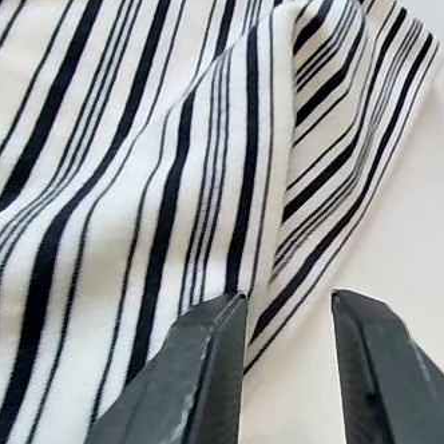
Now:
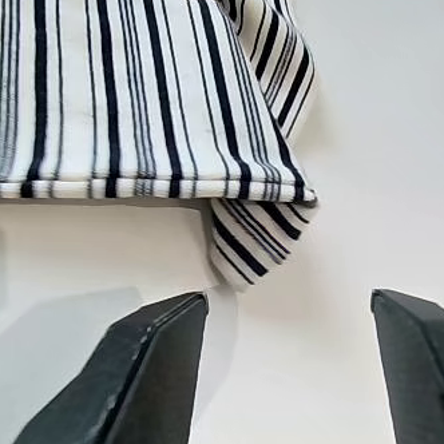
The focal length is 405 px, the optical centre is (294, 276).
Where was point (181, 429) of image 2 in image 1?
on the gripper
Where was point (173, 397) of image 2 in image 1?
on the gripper
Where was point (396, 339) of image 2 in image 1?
on the gripper
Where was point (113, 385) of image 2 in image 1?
on the gripper
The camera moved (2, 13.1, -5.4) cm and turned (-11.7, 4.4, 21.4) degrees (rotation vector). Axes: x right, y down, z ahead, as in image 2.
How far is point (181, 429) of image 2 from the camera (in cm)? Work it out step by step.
Same point in image 1: it moves with the camera, so can't triangulate
Estimated depth ≈ 8.4 cm
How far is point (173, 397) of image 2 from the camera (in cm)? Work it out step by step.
Same point in image 1: it moves with the camera, so can't triangulate
Estimated depth ≈ 7.9 cm
